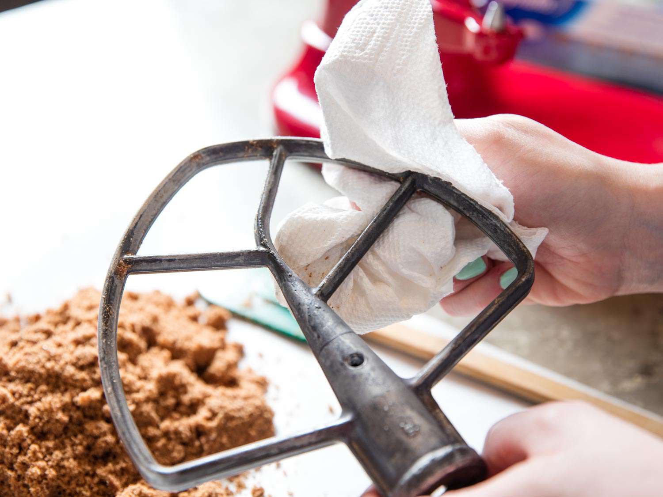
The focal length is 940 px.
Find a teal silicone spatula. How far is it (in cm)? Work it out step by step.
Position in the image: (255, 302)
Edge pixels: (206, 286), (306, 339)
Span in the image = √((306 - 206)² + (339 - 286)²) = 113 px
True span ≈ 5.5 cm
Depth = focal length × true span / span in the image = 940 × 5.5 / 113 = 45.8 cm
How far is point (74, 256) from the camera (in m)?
0.48
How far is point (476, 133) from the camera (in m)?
0.36
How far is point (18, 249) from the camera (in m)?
0.47
